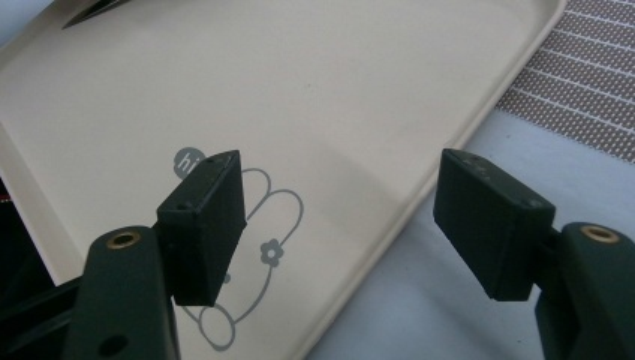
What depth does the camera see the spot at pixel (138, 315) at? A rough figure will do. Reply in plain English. I'd estimate 5 cm.
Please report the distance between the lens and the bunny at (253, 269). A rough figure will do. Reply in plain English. 14 cm or so.
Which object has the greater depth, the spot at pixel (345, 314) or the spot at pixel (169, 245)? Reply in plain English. The spot at pixel (345, 314) is further.
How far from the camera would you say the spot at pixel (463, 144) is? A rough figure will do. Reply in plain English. 13 cm, roughly.
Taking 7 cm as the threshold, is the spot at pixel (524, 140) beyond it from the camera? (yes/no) Yes
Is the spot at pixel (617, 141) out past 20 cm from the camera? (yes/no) No
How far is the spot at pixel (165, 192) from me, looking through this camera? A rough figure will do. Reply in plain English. I'd estimate 18 cm.
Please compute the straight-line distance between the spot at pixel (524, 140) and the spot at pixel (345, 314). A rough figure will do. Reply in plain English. Around 10 cm.
